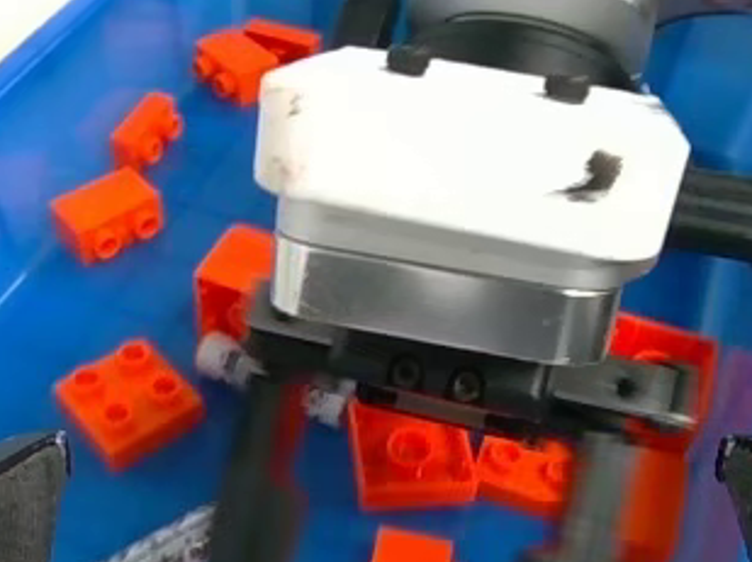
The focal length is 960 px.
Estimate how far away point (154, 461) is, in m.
0.259
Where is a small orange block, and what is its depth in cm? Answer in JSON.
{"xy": [127, 397], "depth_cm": 26.2}
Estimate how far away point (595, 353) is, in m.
0.124
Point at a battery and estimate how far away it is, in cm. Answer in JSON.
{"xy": [159, 560], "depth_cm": 23.1}
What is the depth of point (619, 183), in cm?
10.9
